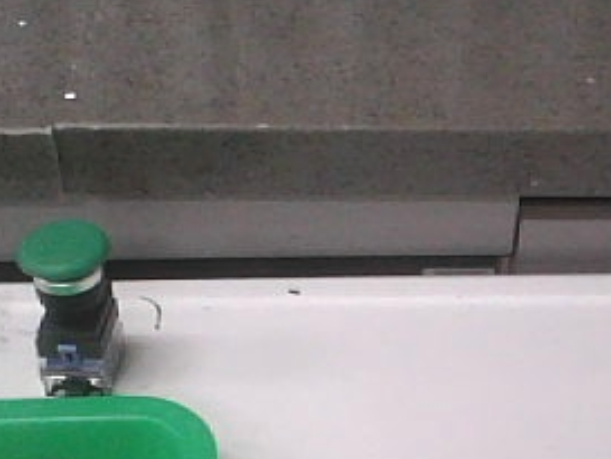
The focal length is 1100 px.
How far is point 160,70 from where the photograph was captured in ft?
1.867

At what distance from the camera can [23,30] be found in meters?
0.607

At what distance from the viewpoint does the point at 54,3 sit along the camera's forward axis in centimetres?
63.5

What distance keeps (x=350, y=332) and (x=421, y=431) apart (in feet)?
0.244

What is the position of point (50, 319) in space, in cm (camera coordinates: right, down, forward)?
(-11.2, 3.9, 49.3)

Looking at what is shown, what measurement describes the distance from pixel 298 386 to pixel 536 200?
0.157m

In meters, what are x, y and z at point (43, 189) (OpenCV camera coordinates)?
(-0.126, -0.019, 0.541)

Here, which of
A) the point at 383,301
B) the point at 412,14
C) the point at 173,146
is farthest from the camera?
the point at 412,14

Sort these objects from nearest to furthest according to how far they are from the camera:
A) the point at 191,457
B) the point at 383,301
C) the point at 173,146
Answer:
the point at 191,457 → the point at 173,146 → the point at 383,301

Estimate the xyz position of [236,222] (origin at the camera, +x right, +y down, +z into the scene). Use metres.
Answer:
(-0.035, -0.003, 0.565)

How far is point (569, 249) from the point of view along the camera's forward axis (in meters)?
0.578

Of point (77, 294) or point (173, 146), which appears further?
point (173, 146)

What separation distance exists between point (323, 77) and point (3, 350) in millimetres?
207

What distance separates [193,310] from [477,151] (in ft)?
0.537

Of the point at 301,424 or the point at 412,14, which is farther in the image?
the point at 412,14

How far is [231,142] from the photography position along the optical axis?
52.8 cm

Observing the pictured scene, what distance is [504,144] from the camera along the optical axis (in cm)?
52.6

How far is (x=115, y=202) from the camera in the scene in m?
0.553

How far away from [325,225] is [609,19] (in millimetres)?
209

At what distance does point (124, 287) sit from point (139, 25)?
14.7cm

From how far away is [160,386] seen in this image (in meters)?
0.516

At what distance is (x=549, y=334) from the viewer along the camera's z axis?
541 millimetres
